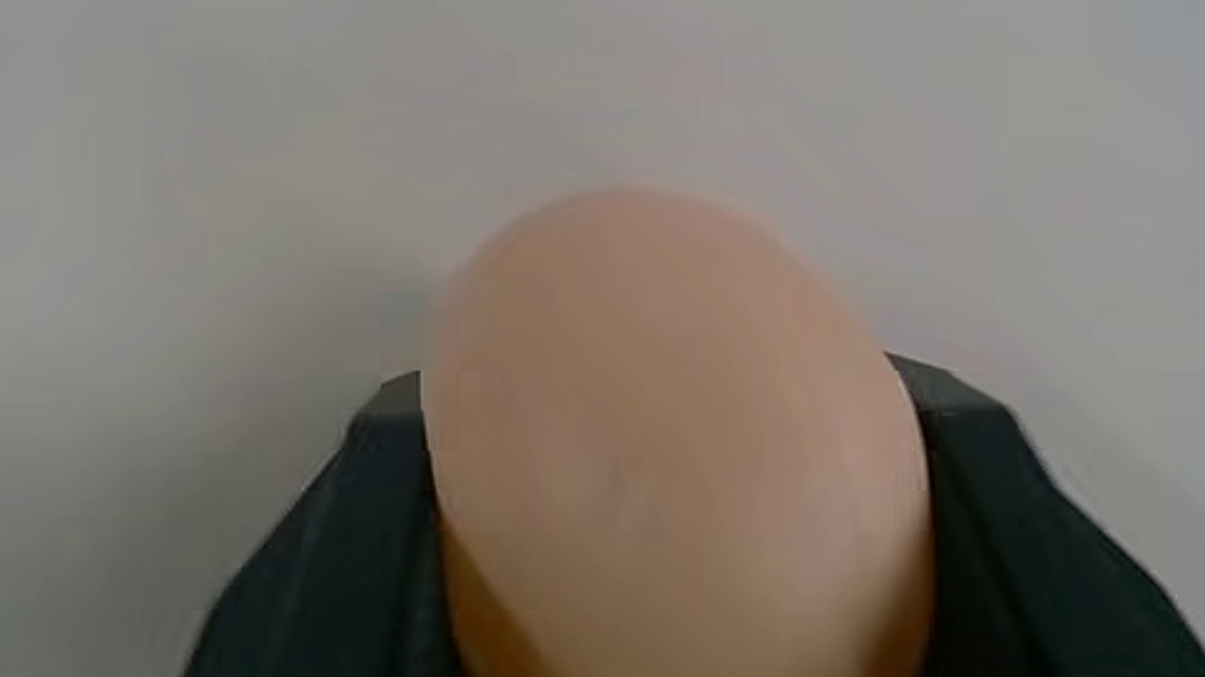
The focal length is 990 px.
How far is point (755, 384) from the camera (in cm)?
6.7
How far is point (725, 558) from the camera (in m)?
0.06
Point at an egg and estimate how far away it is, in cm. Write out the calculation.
Position in the image: (683, 479)
Edge pixels: (443, 525), (924, 460)
Size in pixels = sqrt((924 - 443)^2 + (525 - 460)^2) = 485 px
Actual size ≈ 3.4 cm
Depth = focal length * actual size / size in pixels = 990 * 3.4 / 485 = 6.9 cm
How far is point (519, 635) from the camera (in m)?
0.07
